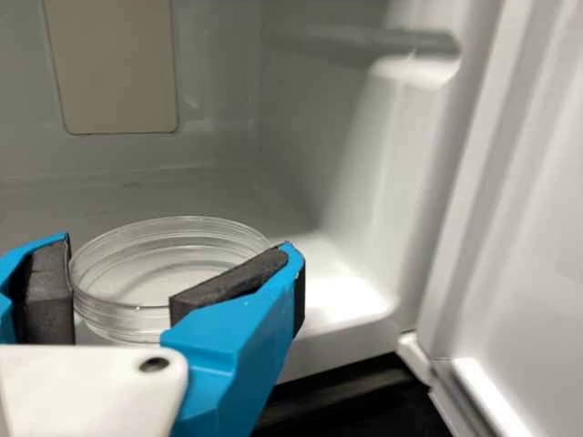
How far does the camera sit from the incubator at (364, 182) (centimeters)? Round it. roughly 27 cm
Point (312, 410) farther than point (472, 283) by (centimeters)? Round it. roughly 5 cm
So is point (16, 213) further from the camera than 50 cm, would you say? no
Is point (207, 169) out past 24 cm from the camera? yes
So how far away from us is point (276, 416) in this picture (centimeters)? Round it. roughly 24 cm
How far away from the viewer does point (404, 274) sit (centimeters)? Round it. roughly 24 cm
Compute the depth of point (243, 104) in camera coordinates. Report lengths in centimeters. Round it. roughly 43 cm
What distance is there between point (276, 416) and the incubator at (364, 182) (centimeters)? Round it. roughly 15 cm
